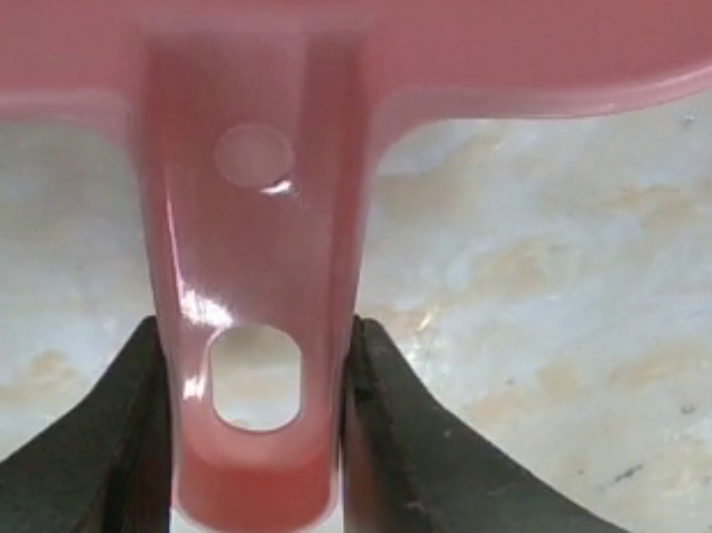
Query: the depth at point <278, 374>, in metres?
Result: Around 0.144 metres
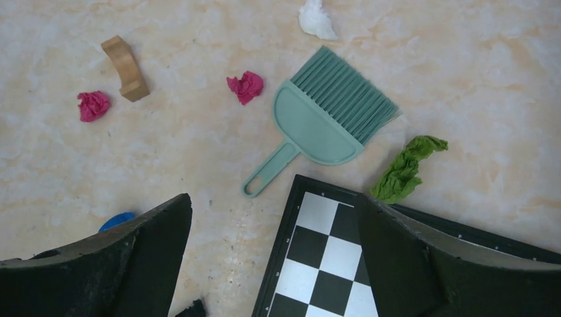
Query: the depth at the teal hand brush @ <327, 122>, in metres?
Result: Around 0.327 metres
